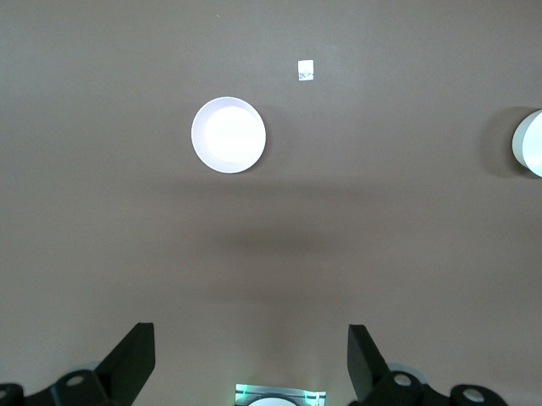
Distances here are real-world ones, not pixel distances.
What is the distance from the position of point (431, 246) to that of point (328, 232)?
192 mm

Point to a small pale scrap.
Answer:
[306,69]

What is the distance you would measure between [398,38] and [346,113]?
137 mm

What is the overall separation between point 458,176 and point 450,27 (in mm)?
238

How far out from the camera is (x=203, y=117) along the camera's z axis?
553mm

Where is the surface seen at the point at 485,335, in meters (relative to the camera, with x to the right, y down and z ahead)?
(0.419, 0.255, 0.643)

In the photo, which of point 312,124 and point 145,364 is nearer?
point 145,364

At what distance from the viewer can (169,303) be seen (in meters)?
0.666

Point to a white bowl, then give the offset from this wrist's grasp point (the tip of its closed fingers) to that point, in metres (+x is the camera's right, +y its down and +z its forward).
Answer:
(229,136), offset (-0.065, -0.183, 0.403)

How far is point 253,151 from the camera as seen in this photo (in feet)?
1.862

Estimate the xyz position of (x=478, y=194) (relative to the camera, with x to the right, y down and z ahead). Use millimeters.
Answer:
(361, -21, 573)

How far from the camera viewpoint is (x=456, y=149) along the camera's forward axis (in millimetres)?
555

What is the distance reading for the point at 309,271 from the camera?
62.9 cm

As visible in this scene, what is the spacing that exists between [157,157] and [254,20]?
0.922 ft

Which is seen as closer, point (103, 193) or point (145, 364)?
point (145, 364)

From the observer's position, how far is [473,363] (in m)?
0.662

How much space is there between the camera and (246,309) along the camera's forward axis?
660 mm

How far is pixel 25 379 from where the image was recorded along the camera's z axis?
74.4 centimetres

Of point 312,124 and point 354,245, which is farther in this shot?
point 354,245
